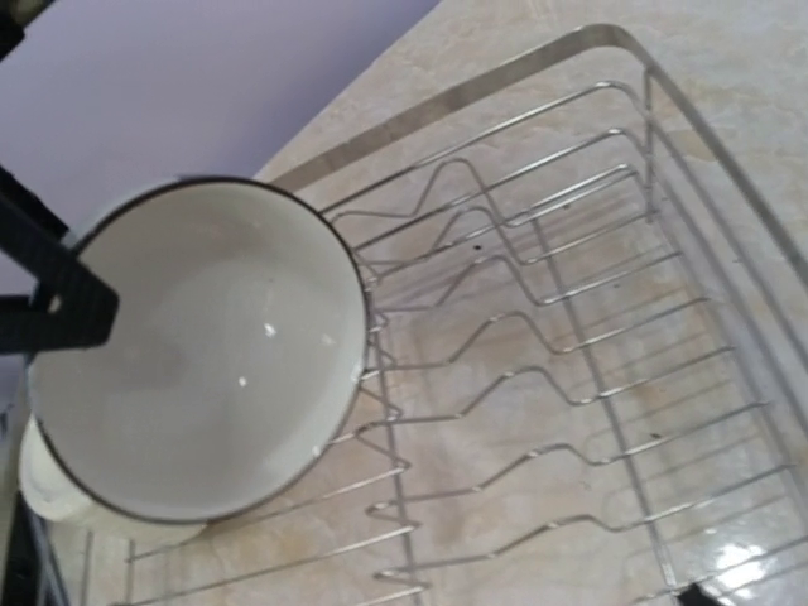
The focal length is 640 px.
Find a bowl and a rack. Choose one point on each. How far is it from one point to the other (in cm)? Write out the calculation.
Bowl: at (220, 385), depth ≈ 21.6 cm
Rack: at (576, 429), depth ≈ 31.0 cm
Offset across the image ≈ 15.3 cm
Depth offset = 31.0 - 21.6 = 9.4 cm
Total distance = √(offset across the image² + depth offset²) = √(15.3² + 9.4²) = 18.0 cm
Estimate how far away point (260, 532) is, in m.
0.364
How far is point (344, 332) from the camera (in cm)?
22.3
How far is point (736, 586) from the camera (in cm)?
23.6
